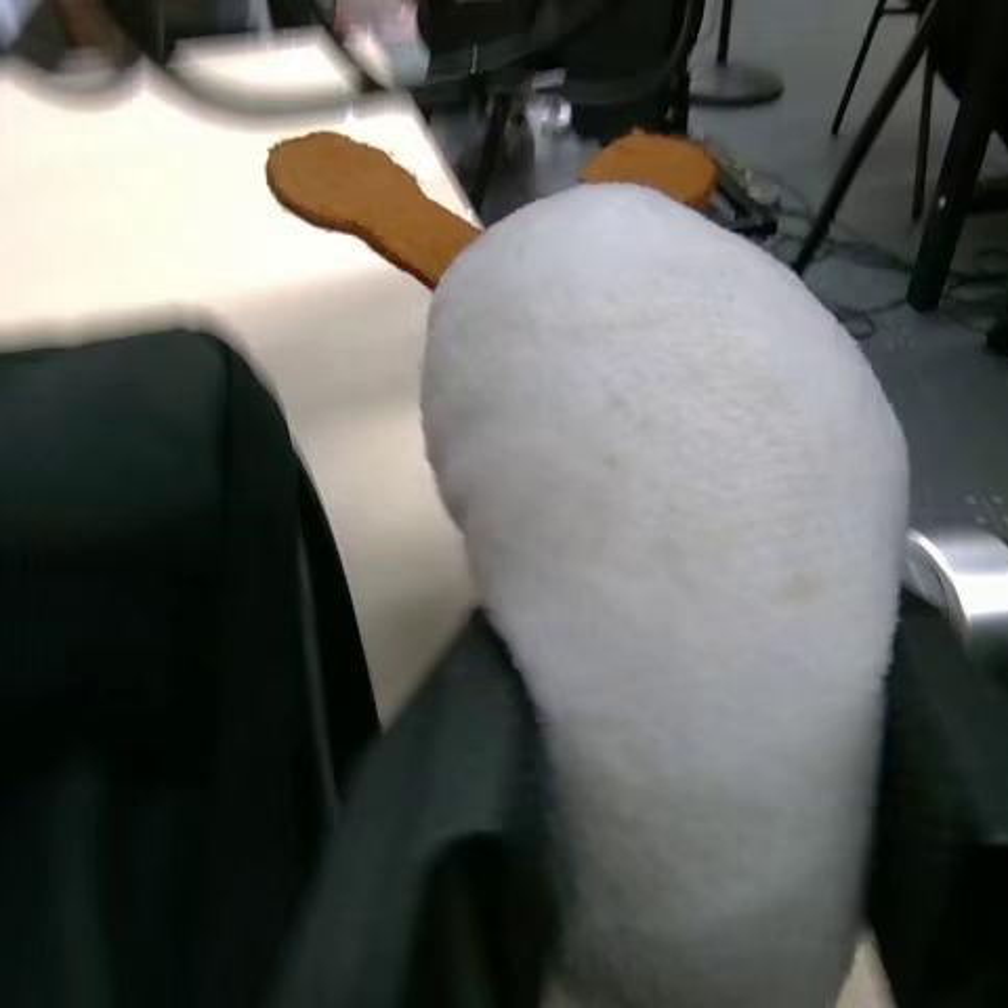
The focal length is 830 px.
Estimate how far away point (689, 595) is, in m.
0.065
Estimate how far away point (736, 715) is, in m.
0.064
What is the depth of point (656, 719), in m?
0.064
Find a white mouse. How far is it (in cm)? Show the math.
Pixel: (666, 442)
Edges: (508, 642), (899, 549)
Span in the image = √((899 − 508)² + (642 − 549)²) = 402 px
Real span ≈ 3.4 cm
Depth = focal length × real span / span in the image = 830 × 3.4 / 402 = 7.0 cm
